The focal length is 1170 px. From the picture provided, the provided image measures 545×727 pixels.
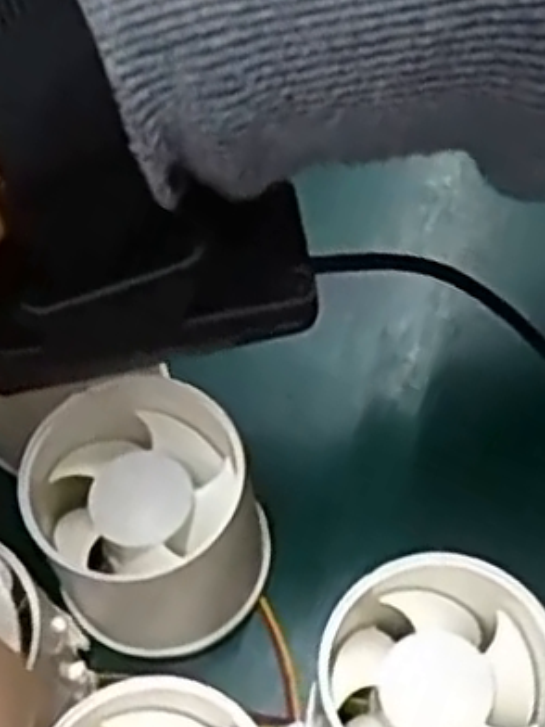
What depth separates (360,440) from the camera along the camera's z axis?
437 mm

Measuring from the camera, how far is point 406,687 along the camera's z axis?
252mm

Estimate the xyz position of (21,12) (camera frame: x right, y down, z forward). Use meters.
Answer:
(-0.039, -0.055, 0.185)

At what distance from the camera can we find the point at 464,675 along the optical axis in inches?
9.93

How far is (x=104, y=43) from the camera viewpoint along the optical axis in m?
0.187

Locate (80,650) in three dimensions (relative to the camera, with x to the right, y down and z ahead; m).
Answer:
(-0.048, 0.072, 0.293)

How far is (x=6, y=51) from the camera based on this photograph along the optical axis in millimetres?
184

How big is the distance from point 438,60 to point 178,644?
160 millimetres

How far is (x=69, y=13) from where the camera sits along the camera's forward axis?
18.6 cm

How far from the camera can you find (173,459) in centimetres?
28.3

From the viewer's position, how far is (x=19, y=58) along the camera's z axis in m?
0.185

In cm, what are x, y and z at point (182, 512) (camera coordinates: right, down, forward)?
(-2.1, 3.5, 27.4)

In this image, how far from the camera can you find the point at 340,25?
197mm
